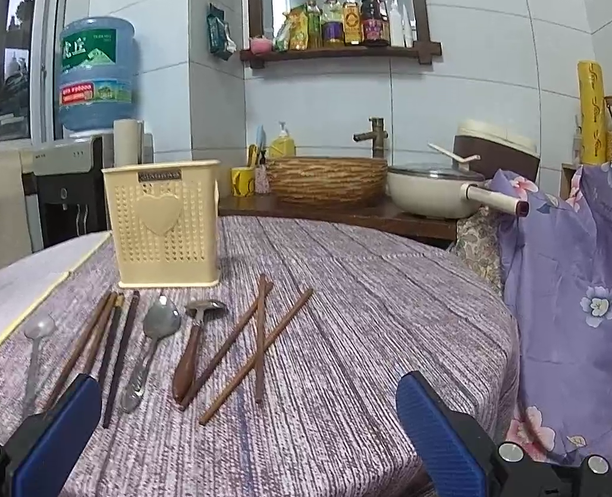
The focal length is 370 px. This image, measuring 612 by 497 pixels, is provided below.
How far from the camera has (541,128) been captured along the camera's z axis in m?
1.113

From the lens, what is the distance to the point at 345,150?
4.436 ft

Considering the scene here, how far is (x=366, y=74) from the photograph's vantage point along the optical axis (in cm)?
125.5

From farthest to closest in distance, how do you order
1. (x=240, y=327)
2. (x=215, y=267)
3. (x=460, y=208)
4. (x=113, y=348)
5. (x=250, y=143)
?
(x=250, y=143) → (x=460, y=208) → (x=215, y=267) → (x=240, y=327) → (x=113, y=348)

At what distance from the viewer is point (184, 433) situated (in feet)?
0.648

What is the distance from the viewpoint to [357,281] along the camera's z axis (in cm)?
47.6

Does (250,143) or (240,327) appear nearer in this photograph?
(240,327)

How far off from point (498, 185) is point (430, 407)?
89.3 cm

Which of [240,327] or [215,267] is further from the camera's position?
[215,267]

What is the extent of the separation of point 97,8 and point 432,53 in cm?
127.8

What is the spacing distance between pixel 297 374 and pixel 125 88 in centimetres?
109.9

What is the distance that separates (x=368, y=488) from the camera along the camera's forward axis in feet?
0.563

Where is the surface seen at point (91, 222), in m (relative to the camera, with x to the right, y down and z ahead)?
(-0.625, -0.085, 0.943)

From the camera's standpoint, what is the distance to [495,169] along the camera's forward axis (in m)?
0.973

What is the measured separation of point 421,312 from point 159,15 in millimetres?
1220

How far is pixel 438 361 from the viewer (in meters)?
0.289

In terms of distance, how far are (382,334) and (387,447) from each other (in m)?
0.148

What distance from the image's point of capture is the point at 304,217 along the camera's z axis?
0.976 meters

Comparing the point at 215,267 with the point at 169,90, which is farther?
the point at 169,90

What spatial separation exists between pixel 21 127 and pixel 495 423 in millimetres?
1448

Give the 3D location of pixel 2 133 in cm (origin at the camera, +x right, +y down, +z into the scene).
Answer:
(-99.2, -41.6, 86.9)

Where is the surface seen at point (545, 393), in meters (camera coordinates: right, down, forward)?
(0.543, 0.299, 0.636)

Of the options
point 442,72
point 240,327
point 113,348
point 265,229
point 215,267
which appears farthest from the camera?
point 442,72
